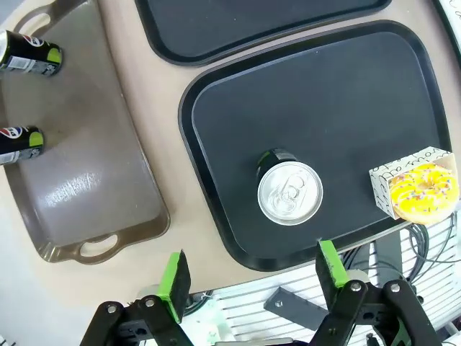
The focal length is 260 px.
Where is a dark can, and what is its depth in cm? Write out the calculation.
Pixel: (290, 192)
Edges: (257, 187), (322, 187)
Size in the image = 322 - 257 = 65 px
Physical size ≈ 5.2 cm
Depth = focal length · physical size / size in the image = 260 · 5.2 / 65 = 20.8 cm
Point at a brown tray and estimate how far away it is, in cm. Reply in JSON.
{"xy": [93, 158], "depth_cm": 33.3}
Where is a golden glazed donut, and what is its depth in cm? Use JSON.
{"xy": [423, 189], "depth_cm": 23.5}
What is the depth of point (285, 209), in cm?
20.4
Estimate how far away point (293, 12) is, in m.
0.268
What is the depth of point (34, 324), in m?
0.473
